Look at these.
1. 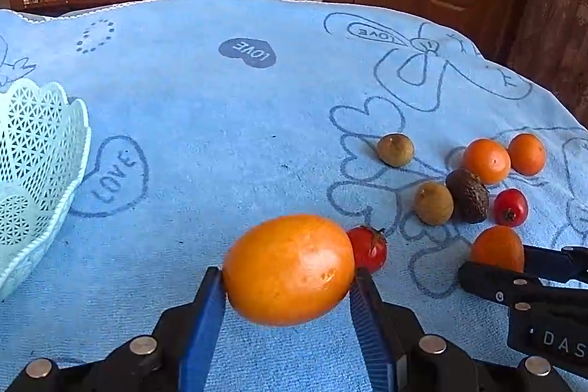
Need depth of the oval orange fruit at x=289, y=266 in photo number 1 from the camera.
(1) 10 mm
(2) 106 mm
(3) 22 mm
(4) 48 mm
(2)

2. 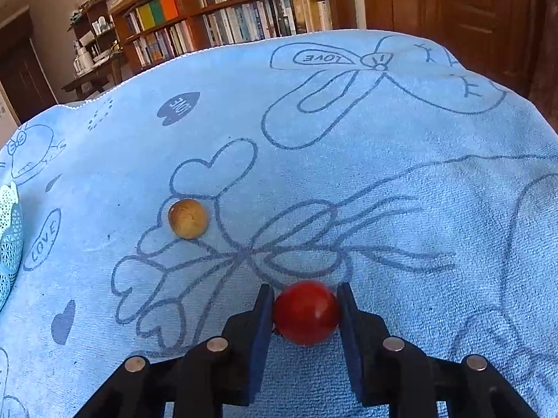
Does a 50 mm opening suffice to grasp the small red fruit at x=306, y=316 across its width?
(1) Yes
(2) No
(1)

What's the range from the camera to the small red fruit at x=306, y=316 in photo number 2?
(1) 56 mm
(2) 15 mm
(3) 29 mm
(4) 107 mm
(4)

